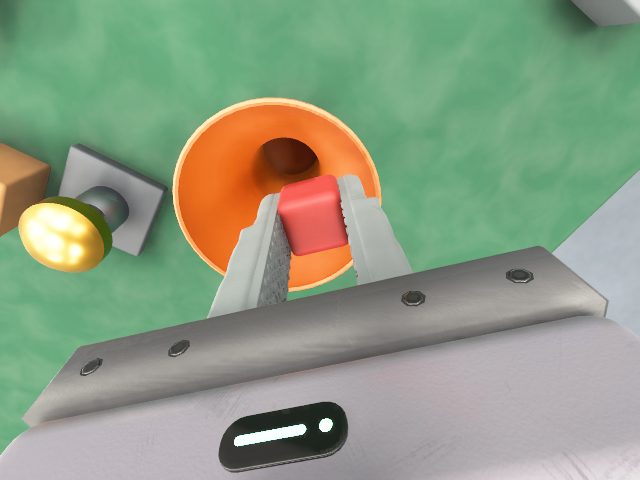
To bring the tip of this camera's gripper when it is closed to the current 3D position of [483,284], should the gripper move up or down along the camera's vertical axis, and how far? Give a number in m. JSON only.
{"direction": "down", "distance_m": 0.028}

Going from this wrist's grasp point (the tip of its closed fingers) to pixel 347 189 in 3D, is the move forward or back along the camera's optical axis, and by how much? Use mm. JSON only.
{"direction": "back", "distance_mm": 26}

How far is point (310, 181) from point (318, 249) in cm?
3.5

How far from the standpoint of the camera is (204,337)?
0.243 feet

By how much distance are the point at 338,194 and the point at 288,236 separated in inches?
1.23

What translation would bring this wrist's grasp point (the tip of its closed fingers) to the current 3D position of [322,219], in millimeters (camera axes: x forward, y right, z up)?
(-27, 4, -9)

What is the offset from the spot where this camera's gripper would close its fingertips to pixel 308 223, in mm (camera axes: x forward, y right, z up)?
(-26, -2, -11)

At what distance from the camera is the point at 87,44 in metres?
0.29

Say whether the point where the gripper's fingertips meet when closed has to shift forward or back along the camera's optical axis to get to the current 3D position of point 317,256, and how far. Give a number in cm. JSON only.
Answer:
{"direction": "forward", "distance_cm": 5.4}

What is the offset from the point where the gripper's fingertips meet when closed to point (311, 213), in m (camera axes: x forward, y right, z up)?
(-0.028, -0.001, -0.007)

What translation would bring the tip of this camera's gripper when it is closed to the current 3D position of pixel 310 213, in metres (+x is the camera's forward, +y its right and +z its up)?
(-0.028, -0.001, -0.007)

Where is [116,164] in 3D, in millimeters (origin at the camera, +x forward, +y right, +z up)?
(331, -198, 73)

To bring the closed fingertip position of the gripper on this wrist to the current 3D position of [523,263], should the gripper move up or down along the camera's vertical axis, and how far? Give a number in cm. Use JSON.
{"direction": "down", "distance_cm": 2.4}

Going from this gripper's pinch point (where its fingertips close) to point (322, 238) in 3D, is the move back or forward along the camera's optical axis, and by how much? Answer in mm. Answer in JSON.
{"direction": "back", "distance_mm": 22}

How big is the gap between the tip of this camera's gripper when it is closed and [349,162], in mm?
47

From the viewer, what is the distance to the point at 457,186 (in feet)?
1.17

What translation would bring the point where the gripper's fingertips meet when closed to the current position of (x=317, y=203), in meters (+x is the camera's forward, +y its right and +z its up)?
(-0.031, 0.002, -0.002)

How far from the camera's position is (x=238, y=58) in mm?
295

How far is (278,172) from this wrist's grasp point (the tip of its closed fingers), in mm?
163

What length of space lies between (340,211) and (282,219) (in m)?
0.03
